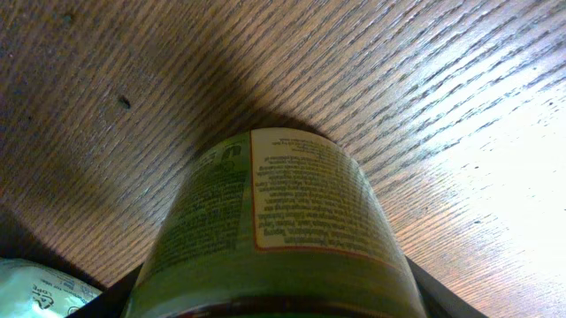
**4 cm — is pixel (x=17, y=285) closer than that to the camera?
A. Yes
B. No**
B. No

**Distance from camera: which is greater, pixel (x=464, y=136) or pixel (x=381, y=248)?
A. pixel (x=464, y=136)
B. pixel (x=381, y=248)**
A. pixel (x=464, y=136)

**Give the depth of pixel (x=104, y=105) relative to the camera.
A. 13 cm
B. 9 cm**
B. 9 cm

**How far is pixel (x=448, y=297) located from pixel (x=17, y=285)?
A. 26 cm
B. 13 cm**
B. 13 cm

